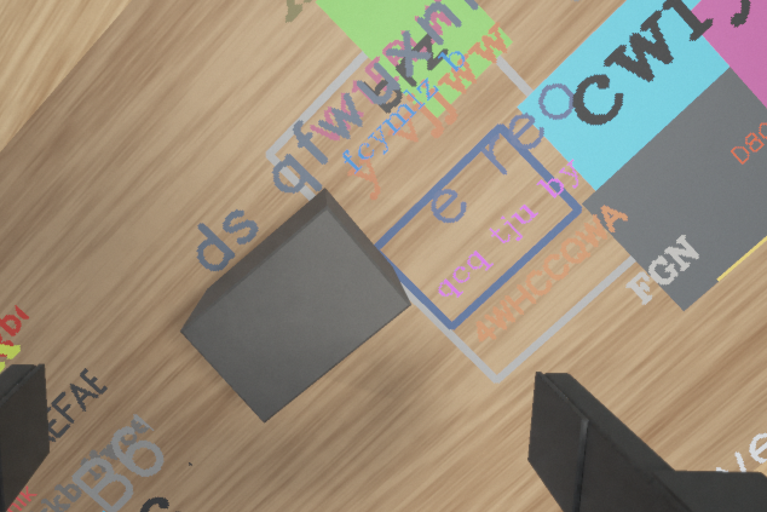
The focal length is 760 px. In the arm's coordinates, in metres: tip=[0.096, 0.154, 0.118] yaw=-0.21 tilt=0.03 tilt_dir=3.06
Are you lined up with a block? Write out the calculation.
Block: pixel (295, 306)
Where the gripper would land: (298, 319)
Error right in the picture ≈ 0.000 m
Error up in the picture ≈ 0.004 m
Picture right, in the arm's axes = (cos(yaw), sin(yaw)) = (cos(-0.21), sin(-0.21)) = (0.978, -0.208)
Picture up, in the arm's axes = (-sin(yaw), cos(yaw)) = (0.208, 0.978)
Move = error right × picture right + error up × picture up = 0.000 × (0.978, -0.208) + 0.004 × (0.208, 0.978) = (0.001, 0.004) m
Target = tip + move = (0.096, 0.154) + (0.001, 0.004) = (0.097, 0.158) m
Length of the move = √(0.001² + 0.004²) = 0.004 m
Lined up (within 0.02 m)? 0.004 < 0.02, so yes
